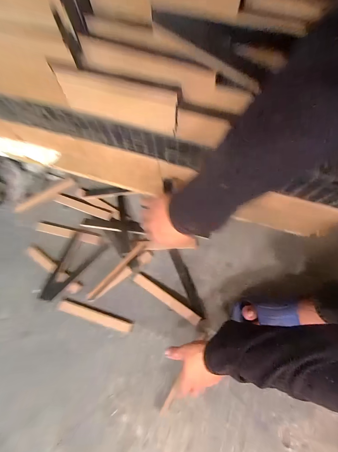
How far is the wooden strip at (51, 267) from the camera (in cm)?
52.2
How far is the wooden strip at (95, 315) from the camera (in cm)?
48.8
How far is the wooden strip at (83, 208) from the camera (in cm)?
57.4
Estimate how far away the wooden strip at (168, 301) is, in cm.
49.8
